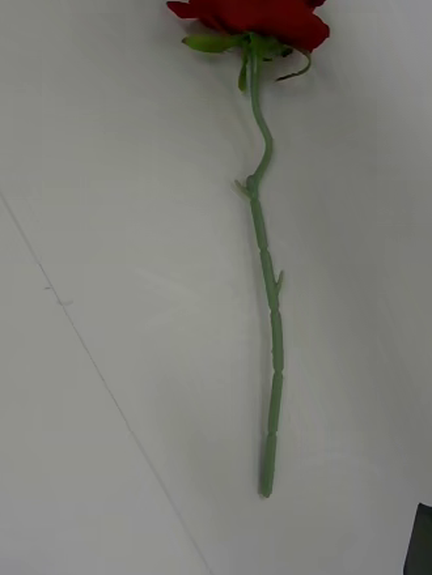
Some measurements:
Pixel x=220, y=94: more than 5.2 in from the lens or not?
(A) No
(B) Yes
(B) Yes

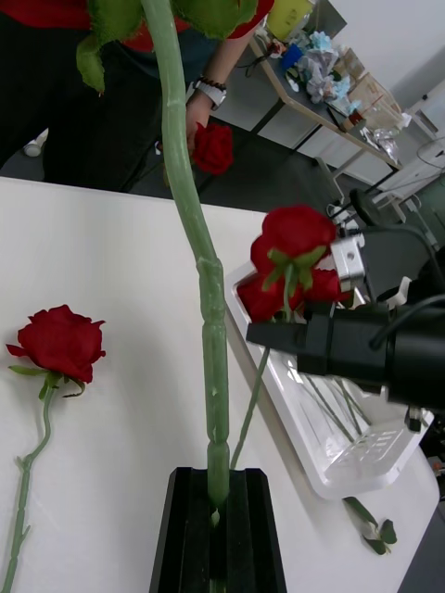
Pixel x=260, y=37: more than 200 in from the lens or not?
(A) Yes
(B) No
(B) No

